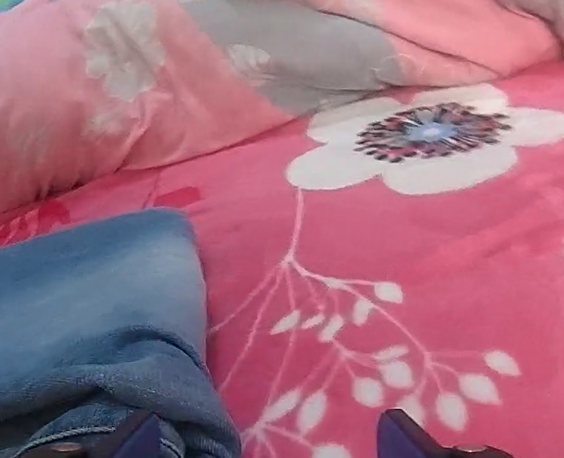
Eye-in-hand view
Point (440, 300) further away than point (544, 18)?
=> no
Point (522, 90) is how far from point (440, 300)?
=> 317 mm
Camera distance of point (139, 383)?
=> 163 mm
What's the distance to point (50, 123) from the camera position?
=> 476 mm
